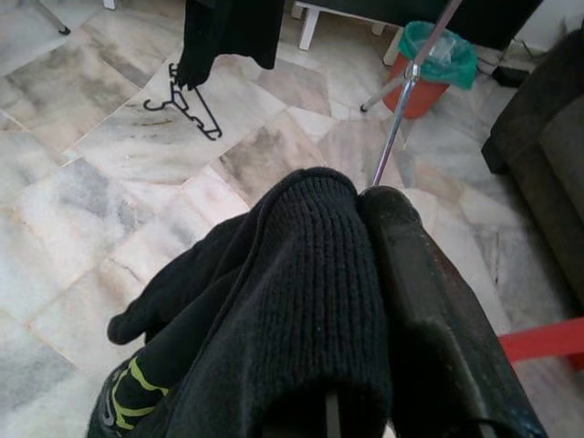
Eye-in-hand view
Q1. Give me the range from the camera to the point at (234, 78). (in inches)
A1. ~50.3 in

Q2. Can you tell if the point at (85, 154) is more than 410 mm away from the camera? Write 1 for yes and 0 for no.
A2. 1

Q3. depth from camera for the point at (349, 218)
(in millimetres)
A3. ~71 mm

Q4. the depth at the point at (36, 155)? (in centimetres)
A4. ~92.3 cm

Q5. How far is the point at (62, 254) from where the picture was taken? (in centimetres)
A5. ~81.0 cm

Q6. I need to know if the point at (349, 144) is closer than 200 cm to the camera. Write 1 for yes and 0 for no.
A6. 1

